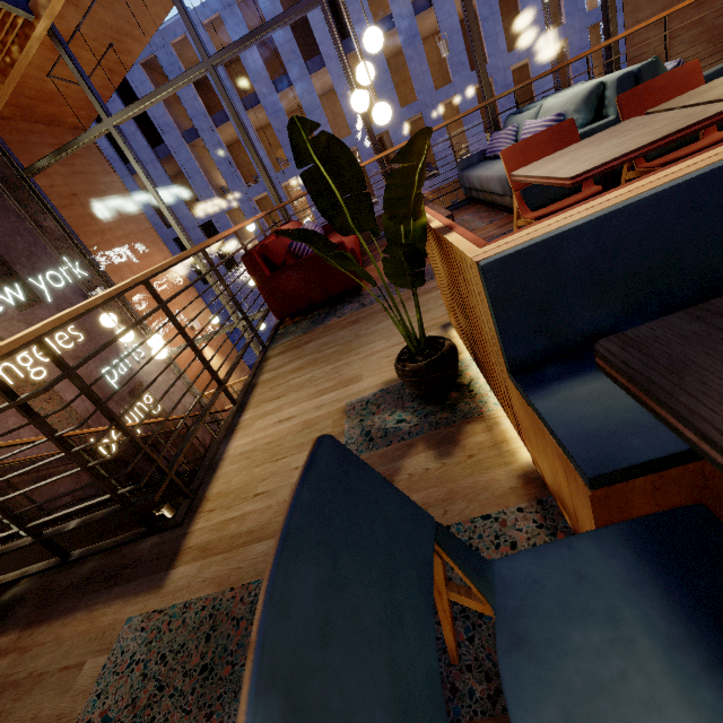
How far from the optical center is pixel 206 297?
25.1m

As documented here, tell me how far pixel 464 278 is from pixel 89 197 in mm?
9743

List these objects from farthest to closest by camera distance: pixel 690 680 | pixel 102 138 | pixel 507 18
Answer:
pixel 507 18
pixel 102 138
pixel 690 680

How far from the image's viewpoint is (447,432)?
1644 mm

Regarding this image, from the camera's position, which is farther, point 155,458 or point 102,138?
point 102,138

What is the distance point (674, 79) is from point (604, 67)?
27254 mm

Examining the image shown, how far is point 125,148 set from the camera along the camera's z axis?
6.29 meters

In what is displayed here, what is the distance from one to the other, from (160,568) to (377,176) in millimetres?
23485

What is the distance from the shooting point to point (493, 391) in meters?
1.65

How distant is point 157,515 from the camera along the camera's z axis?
6.57 m

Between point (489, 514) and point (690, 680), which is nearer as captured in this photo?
point (690, 680)

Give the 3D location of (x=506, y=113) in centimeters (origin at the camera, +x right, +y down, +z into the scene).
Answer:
(816, -1393, 2031)

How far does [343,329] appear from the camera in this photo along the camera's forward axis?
3.26 metres

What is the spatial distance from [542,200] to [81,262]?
805cm

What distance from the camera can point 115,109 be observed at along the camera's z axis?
1998cm

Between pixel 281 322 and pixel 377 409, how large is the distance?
8.55 feet

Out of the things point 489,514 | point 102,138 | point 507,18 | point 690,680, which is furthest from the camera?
point 507,18

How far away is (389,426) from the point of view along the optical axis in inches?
72.9

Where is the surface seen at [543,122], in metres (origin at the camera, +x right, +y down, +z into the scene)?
(1.81, -2.38, 3.59)

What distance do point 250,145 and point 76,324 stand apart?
174 inches

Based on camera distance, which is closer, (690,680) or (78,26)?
(690,680)

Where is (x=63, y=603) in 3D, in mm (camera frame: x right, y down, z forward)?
(-1446, 1177, 1756)

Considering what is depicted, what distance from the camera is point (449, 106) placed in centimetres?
2586
